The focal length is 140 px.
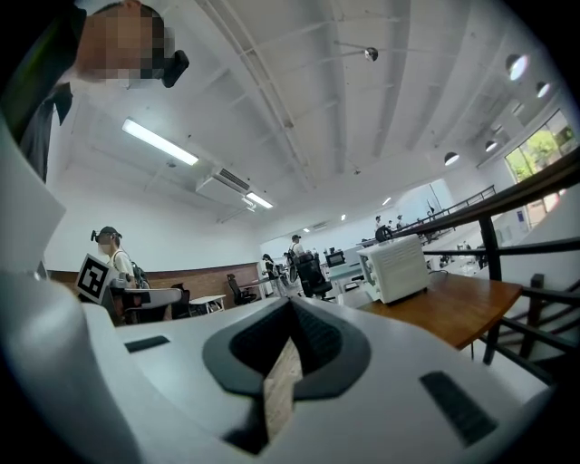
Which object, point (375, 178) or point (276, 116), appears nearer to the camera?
point (276, 116)

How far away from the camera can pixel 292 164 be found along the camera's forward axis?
324.6 centimetres

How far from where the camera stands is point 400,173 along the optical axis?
12.487ft

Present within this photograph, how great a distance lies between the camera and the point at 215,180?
219.4cm

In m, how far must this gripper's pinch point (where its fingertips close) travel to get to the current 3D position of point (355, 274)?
1.72

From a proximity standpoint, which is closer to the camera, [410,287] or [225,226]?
[410,287]

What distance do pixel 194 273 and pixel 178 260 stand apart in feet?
1.60

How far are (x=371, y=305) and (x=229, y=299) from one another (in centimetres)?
377.6

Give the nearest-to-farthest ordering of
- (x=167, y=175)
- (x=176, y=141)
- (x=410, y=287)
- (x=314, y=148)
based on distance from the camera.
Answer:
(x=410, y=287) → (x=176, y=141) → (x=167, y=175) → (x=314, y=148)

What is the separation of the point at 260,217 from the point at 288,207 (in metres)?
1.21

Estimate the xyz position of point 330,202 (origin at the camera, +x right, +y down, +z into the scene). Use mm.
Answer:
(1397, -934, 4587)

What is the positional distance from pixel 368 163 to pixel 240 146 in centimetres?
409.3

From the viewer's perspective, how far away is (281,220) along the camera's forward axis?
16.645ft

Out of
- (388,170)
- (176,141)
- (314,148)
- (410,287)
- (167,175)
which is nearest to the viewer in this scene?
(410,287)

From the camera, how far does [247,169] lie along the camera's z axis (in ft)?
10.02

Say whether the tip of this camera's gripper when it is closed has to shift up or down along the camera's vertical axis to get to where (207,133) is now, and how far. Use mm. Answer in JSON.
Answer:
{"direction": "up", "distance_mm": 1726}

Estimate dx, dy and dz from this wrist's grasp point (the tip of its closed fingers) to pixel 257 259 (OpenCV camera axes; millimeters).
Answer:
(-1206, 1085, 4864)

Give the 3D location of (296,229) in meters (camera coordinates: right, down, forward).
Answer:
(0.239, 0.013, 4.883)

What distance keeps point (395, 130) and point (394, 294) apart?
4690 millimetres

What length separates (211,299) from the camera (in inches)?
87.50

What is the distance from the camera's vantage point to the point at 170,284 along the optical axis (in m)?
2.11

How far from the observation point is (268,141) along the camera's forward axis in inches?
99.60

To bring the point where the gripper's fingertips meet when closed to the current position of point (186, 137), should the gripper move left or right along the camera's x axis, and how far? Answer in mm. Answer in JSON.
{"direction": "left", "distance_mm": 1784}

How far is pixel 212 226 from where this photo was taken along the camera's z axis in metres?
3.59

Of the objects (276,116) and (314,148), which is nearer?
(276,116)

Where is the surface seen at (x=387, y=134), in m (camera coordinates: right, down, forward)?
(2.692, -2.628, 2.843)

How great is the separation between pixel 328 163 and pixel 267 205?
88.64 inches
